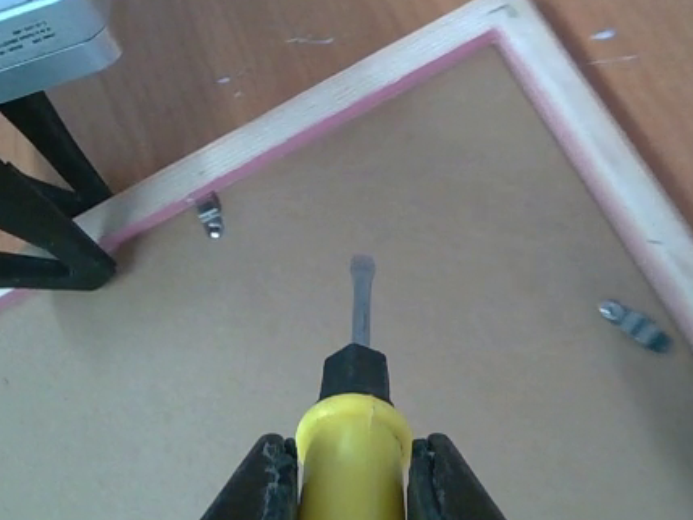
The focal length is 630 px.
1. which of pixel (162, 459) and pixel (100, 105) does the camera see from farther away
My answer is pixel (100, 105).
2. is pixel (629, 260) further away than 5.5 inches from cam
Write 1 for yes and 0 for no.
1
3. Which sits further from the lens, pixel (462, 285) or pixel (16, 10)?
I'd go with pixel (462, 285).
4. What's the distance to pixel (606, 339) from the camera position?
The camera is 8.3 inches from pixel (606, 339).
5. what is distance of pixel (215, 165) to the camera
It's roughly 10.1 inches from the lens.
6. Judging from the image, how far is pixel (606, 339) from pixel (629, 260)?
Best guess: 1.1 inches.
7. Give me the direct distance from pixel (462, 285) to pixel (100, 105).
About 7.2 inches apart.
